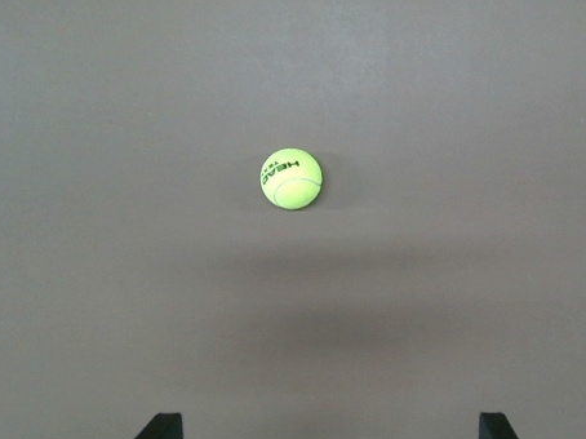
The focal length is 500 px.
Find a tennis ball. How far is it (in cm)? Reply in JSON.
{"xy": [291, 180], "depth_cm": 52.3}
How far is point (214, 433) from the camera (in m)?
0.64
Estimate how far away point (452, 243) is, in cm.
59.8
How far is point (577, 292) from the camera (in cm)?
61.0
